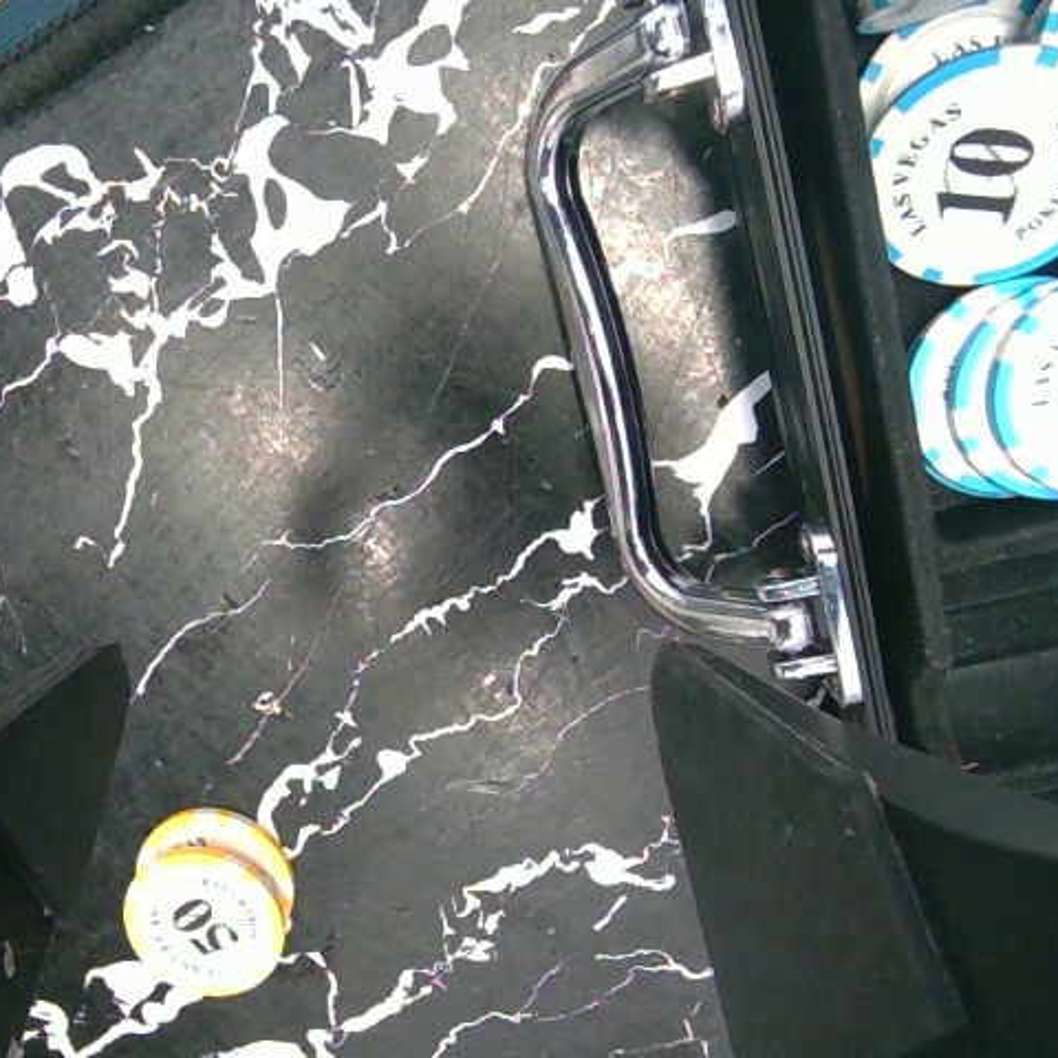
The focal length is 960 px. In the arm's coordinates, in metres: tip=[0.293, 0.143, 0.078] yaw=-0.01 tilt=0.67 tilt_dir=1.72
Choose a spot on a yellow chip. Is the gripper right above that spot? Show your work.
Yellow chip: at (206, 924)
Where the gripper would land: (423, 564)
Offset right in the image ≈ -0.052 m
Offset up in the image ≈ -0.090 m
Image right, in the arm's axes = (cos(yaw), sin(yaw)) = (cos(-0.01), sin(-0.01)) = (1.000, -0.010)
Image up, in the arm's axes = (-sin(yaw), cos(yaw)) = (0.010, 1.000)
Move = offset right · image right + offset up · image up = -0.052 · (1.000, -0.010) + (-0.090) · (0.010, 1.000) = (-0.053, -0.089) m
New position = tip + move = (0.293, 0.143) + (-0.053, -0.089) = (0.240, 0.054) m
Distance to move = √((-0.053)² + (-0.089)²) = 0.104 m
Lined up (within 0.02 m)? 0.104 ≥ 0.02, so no
